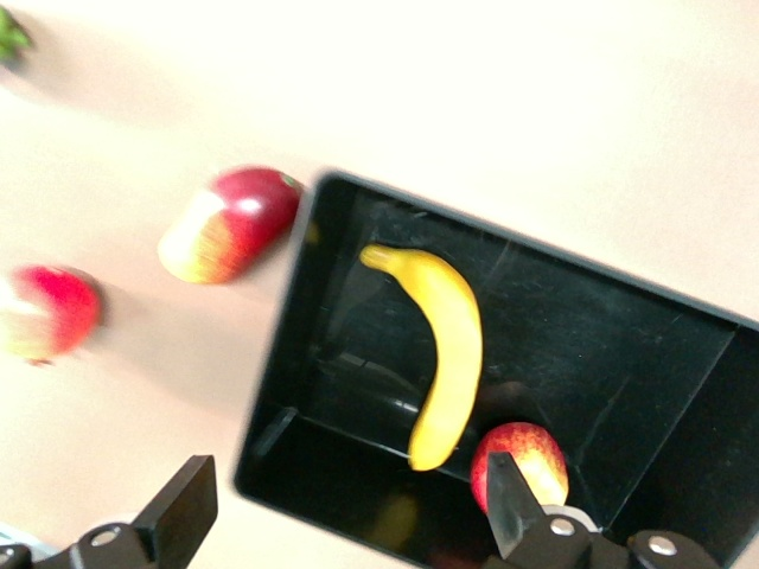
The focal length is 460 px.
- In the image from the wrist camera, what shift lines the gripper up on the red pomegranate?
- left by 25.7 centimeters / up by 2.8 centimeters
- how should the end effector move to reach the red-and-yellow mango, relative to itself
- left by 9.9 centimeters / up by 9.5 centimeters / forward by 16.2 centimeters
- Q: lateral offset of the curved yellow banana from the end effector's fingertips.
- right by 5.7 centimeters
- What is the fingertip distance to the black box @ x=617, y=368?
- 27.5 centimeters
